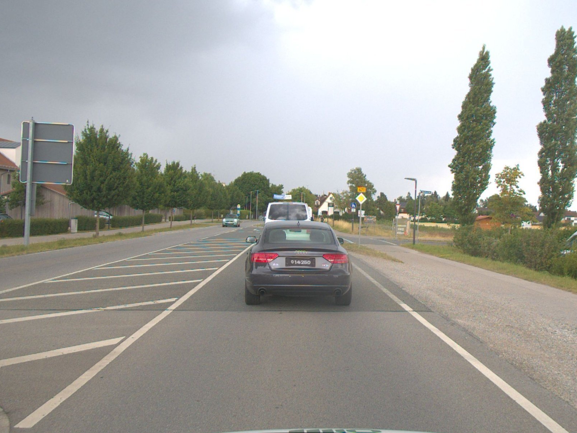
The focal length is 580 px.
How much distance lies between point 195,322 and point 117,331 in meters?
1.12

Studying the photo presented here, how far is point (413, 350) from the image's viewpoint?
648cm

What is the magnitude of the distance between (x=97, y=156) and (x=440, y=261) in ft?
84.8

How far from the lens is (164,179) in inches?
2108

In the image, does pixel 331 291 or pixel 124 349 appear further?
pixel 331 291

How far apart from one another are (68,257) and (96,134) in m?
23.2

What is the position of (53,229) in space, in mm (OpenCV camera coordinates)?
(-18970, 984, 47568)

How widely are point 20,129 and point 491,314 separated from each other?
83.4 feet

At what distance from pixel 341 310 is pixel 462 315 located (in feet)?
6.71

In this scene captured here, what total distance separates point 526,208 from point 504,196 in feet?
5.35

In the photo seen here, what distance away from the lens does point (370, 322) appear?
328 inches

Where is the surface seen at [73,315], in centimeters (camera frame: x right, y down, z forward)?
(-321, 140, 879)

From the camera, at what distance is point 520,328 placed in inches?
338

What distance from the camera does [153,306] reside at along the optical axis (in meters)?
9.60

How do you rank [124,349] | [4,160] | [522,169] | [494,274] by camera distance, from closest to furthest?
1. [124,349]
2. [494,274]
3. [522,169]
4. [4,160]

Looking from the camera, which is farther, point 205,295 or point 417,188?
point 417,188

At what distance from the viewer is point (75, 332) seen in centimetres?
745

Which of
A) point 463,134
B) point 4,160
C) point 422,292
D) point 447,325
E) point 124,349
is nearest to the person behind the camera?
point 124,349

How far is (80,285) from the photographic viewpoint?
12.4 meters

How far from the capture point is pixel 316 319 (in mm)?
8515

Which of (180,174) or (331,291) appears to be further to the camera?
(180,174)

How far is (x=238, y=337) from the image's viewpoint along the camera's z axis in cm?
727

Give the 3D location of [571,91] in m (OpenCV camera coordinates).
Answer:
(23.05, -9.73, 46.85)
